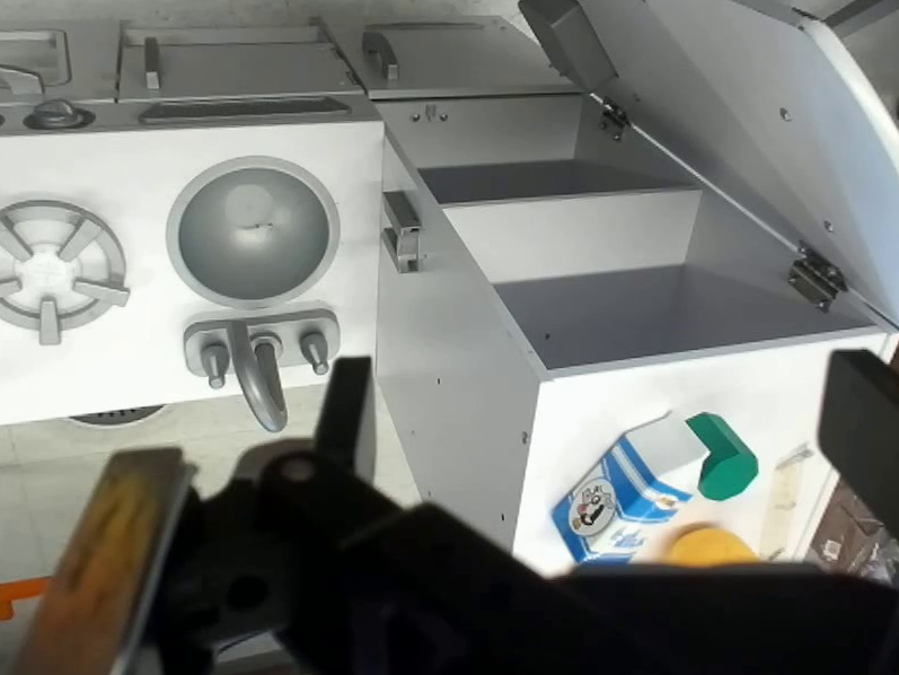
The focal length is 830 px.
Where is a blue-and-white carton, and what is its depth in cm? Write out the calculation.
Pixel: (631, 493)
Opposite edges: (572, 555), (691, 430)
Size in pixels = sqrt((691 - 572)^2 + (555 - 430)^2) = 173 px
Real size ≈ 11.0 cm
Depth = focal length * real size / size in pixels = 830 * 11.0 / 173 = 52.8 cm
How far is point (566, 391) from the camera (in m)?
0.48
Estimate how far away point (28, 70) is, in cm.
81.7
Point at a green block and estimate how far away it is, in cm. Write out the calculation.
Pixel: (731, 465)
Opposite edges: (716, 416), (732, 497)
Size in pixels = sqrt((732 - 716)^2 + (497 - 416)^2) = 83 px
Real size ≈ 5.1 cm
Depth = focal length * real size / size in pixels = 830 * 5.1 / 83 = 51.0 cm
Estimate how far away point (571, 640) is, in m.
0.08
